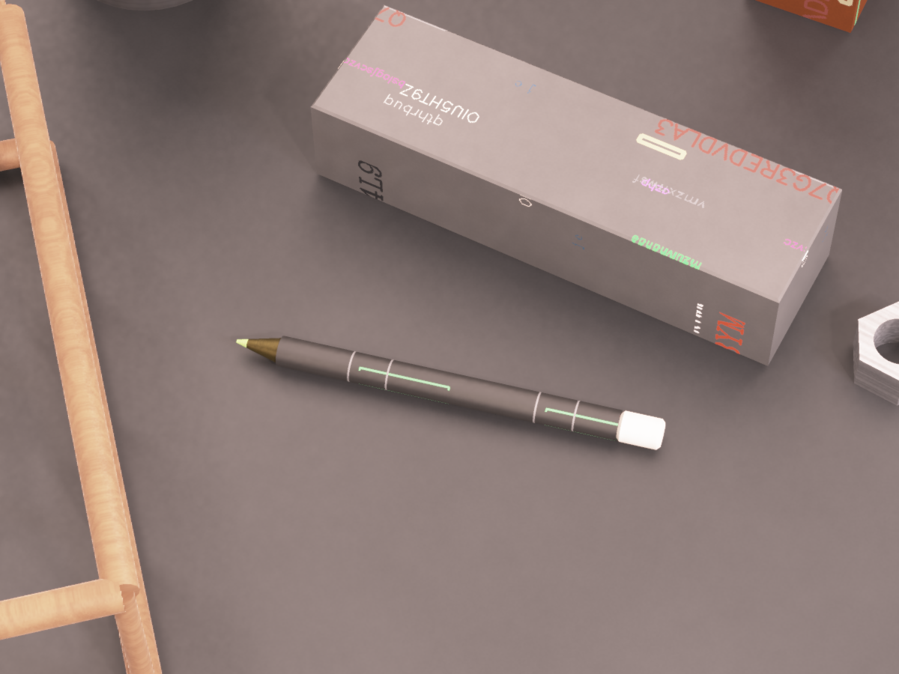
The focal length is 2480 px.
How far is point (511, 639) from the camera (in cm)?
71.8
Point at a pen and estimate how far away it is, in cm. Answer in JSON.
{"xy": [461, 390], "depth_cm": 75.4}
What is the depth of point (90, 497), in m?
0.658
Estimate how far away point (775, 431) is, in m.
0.756
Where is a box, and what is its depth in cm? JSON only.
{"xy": [575, 183], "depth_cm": 76.3}
